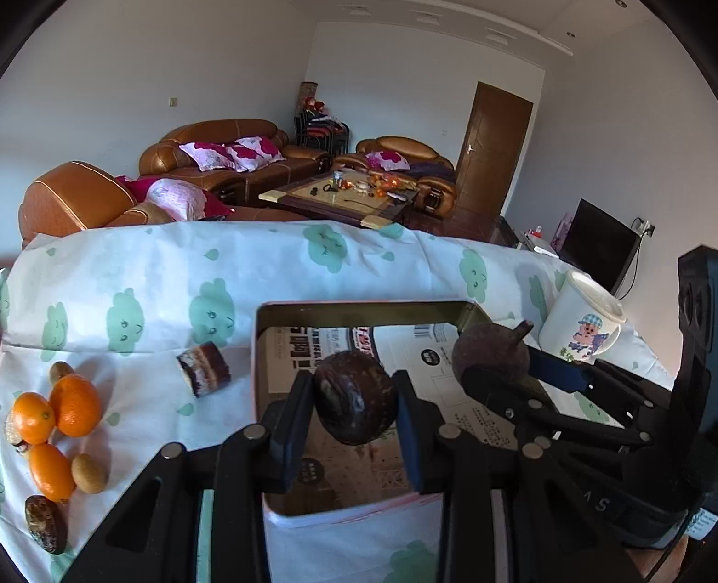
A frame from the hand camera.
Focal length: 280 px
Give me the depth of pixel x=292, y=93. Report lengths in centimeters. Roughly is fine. 337 centimeters.
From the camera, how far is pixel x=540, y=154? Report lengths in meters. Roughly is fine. 2.88 meters.
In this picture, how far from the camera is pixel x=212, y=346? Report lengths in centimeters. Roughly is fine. 17 centimeters.
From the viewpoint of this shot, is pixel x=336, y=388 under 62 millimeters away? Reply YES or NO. NO.
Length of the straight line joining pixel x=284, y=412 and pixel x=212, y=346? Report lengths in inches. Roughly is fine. 5 inches.
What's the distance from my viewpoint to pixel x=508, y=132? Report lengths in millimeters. 3297 millimeters.
